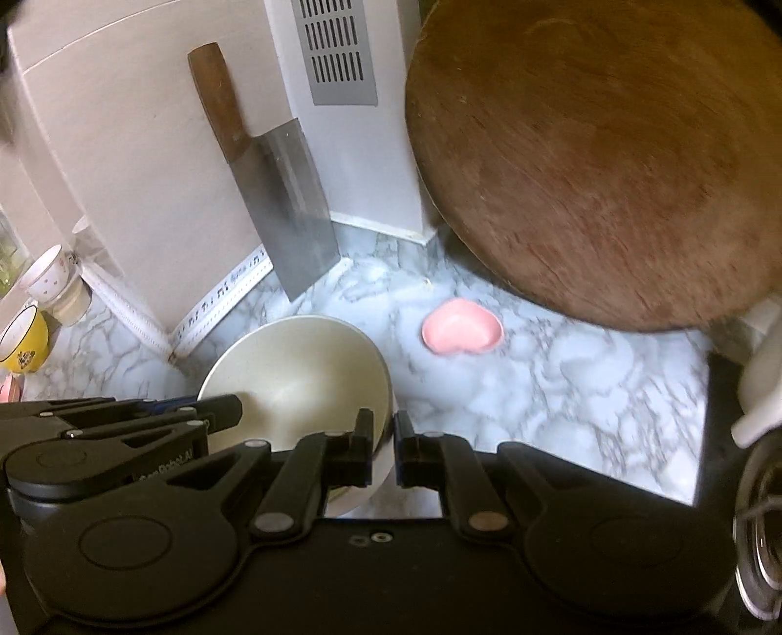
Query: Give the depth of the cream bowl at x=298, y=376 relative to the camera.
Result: 0.203 metres
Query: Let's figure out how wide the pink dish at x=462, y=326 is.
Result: 0.078 metres
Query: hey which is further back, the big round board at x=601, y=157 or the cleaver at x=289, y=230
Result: The cleaver
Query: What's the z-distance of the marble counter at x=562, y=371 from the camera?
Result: 0.319 metres
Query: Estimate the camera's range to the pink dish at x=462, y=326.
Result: 0.352 metres
